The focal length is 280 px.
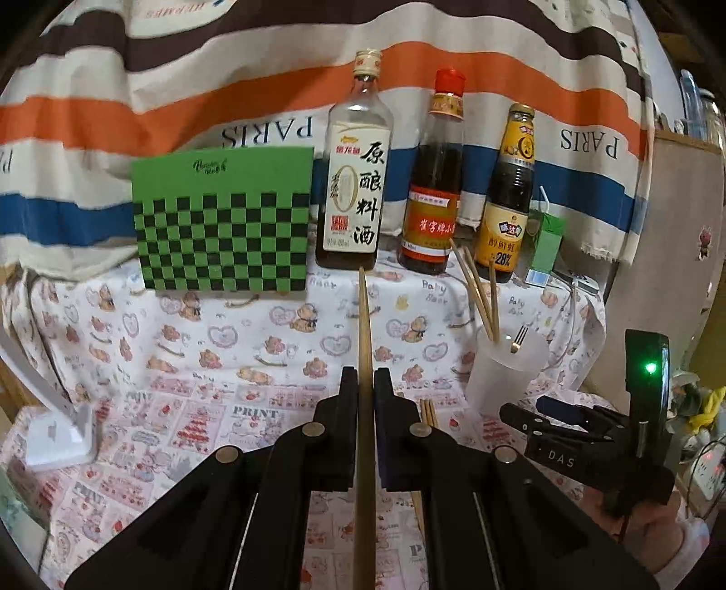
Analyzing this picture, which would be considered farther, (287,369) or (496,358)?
(287,369)

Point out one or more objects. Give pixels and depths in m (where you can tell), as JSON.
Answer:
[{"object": "single chopstick", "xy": [363, 327]}, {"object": "small fork", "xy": [517, 339], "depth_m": 0.341}, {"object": "plastic cup", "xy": [502, 377], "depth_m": 0.287}]

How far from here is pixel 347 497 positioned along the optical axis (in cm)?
21.3

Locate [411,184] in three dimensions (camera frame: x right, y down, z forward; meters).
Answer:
(0.060, -0.140, 0.306)

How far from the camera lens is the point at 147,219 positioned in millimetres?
194

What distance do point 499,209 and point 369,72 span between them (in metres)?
0.226

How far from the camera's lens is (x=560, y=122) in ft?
0.931

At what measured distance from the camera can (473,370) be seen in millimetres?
338

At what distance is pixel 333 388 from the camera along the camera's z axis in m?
0.350

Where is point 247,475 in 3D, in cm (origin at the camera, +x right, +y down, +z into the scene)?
(-3.2, 4.9, 6.3)

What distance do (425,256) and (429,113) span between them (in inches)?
6.93

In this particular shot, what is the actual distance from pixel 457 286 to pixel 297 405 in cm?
24.0

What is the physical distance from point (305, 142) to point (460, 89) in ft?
0.673

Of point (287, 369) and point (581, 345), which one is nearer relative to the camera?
point (287, 369)

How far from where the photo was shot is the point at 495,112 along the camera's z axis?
0.861 feet

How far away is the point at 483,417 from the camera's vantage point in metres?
0.318

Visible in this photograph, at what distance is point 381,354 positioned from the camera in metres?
0.345

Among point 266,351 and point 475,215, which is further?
point 475,215
